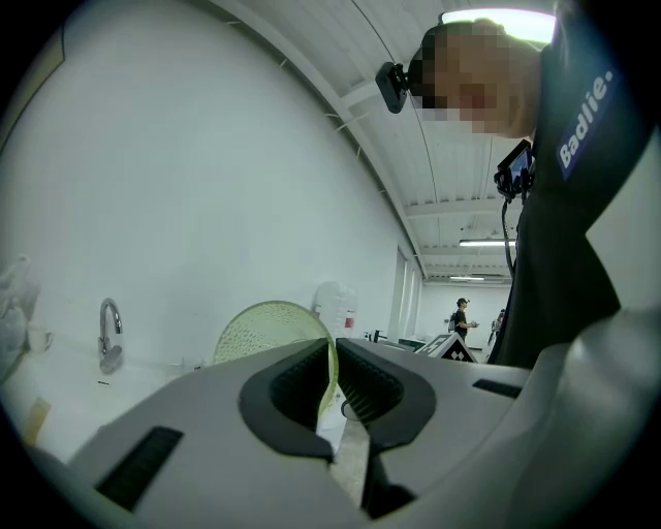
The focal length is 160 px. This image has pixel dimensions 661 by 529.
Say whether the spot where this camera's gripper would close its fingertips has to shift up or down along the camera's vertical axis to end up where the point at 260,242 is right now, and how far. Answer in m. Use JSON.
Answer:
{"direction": "up", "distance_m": 0.160}

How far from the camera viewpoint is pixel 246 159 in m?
0.626

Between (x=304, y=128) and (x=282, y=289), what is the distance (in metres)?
1.132

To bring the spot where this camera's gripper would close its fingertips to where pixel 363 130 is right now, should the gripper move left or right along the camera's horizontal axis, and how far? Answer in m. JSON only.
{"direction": "right", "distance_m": 0.327}

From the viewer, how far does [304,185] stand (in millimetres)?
933

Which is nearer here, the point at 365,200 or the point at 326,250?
the point at 326,250

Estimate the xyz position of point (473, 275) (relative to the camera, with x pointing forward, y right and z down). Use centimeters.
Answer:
(376.9, 431.0, 34.7)

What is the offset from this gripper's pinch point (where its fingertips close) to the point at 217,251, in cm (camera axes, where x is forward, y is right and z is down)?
(44.9, -48.2, -10.5)

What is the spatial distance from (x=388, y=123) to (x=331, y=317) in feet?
6.205

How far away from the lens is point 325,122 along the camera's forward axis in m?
1.097

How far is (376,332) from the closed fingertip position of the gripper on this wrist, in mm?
1867

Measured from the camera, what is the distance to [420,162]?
156.7 centimetres

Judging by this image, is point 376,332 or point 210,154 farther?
point 376,332

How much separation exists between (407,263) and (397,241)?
4.686ft

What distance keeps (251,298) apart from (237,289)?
0.268 ft

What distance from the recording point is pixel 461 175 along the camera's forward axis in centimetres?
150.7

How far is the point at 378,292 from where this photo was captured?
1.859 meters

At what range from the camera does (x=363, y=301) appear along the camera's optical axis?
5.043 ft

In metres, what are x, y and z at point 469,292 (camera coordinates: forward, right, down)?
(3.934, 4.342, 0.917)

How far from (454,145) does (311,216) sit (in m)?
1.805

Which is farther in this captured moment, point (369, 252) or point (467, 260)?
point (467, 260)

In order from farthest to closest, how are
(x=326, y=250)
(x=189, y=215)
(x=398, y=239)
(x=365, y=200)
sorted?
(x=398, y=239) > (x=365, y=200) > (x=326, y=250) > (x=189, y=215)

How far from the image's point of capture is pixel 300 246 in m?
0.917

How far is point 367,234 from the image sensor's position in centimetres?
162.1

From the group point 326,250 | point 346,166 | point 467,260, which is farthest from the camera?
point 467,260

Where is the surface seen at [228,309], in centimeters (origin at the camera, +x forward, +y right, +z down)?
(59.0, -44.8, 19.8)

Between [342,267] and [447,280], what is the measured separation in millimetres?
4792
